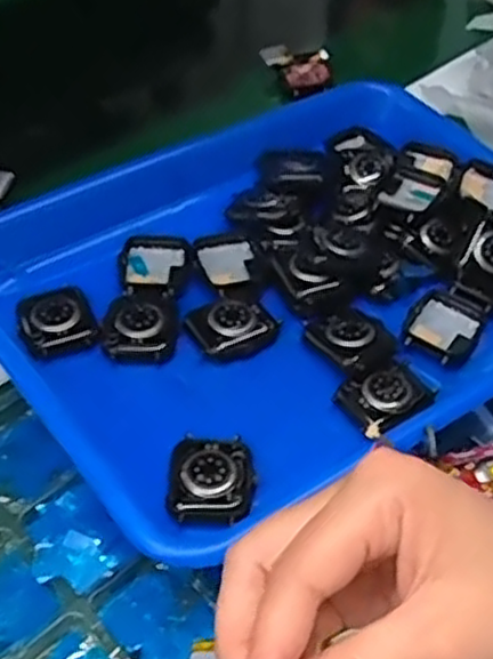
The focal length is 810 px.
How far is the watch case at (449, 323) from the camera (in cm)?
42.6
